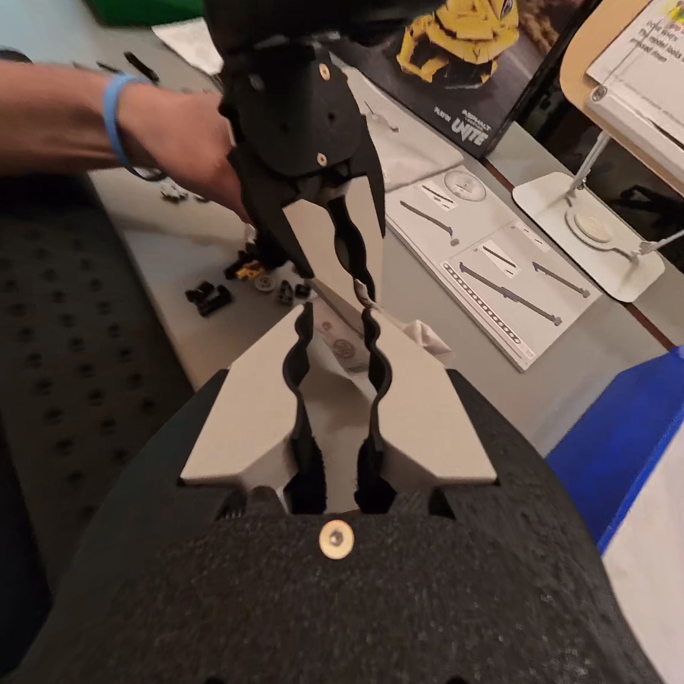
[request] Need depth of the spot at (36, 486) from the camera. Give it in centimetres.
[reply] Around 16.3 centimetres.
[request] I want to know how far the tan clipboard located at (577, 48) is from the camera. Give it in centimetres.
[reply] The camera is 31.7 centimetres from the tan clipboard located at (577, 48).
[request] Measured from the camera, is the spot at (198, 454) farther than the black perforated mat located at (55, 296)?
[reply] No.
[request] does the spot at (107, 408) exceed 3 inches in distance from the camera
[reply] Yes.
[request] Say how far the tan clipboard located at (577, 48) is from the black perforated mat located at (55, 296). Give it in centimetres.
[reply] Just about 56.2 centimetres.
